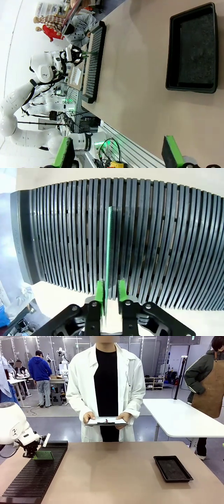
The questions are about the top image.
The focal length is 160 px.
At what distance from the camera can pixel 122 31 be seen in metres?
0.70

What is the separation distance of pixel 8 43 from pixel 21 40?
467 millimetres

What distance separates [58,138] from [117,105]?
1.636 ft

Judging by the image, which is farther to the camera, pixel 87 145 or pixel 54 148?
pixel 87 145

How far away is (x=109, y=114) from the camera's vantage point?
727 millimetres

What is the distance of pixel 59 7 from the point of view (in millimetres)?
4807

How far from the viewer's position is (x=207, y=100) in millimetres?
292

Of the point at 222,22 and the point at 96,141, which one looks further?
the point at 96,141

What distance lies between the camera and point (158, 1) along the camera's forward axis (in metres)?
0.48

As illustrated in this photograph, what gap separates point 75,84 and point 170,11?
191.5cm

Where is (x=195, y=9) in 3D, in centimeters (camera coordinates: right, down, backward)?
(18.7, -17.2, -30.2)

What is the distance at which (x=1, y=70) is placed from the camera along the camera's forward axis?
434.1 cm

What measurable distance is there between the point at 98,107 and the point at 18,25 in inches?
198.65

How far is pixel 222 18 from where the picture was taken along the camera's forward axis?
265mm

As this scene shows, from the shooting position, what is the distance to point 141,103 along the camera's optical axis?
20.22 inches

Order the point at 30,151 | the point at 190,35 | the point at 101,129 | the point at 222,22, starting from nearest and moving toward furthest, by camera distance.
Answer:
the point at 222,22 → the point at 190,35 → the point at 101,129 → the point at 30,151

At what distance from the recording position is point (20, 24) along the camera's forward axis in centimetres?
441.3

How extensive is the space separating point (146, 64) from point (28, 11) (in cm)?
543.8

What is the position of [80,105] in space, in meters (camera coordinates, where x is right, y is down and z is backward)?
(-0.423, 0.286, -2.096)

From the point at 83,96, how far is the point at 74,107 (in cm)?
118.6

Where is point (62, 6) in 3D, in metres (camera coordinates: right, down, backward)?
(-1.679, -2.660, -4.867)

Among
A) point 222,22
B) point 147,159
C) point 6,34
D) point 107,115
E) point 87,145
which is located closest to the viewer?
point 222,22

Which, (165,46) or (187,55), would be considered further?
(165,46)
